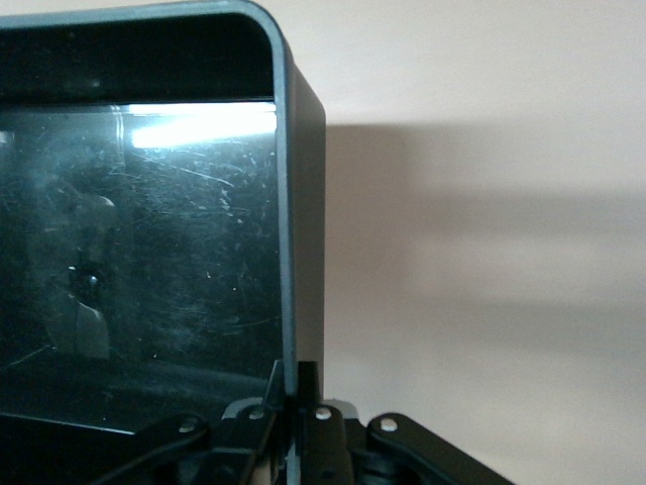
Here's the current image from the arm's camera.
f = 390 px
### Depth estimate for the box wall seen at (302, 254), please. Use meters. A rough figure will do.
Looks like 0.13 meters.

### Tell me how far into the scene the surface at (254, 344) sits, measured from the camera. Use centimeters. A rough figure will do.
Depth: 22 centimeters.

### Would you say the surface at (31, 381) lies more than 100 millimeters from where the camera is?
Yes.

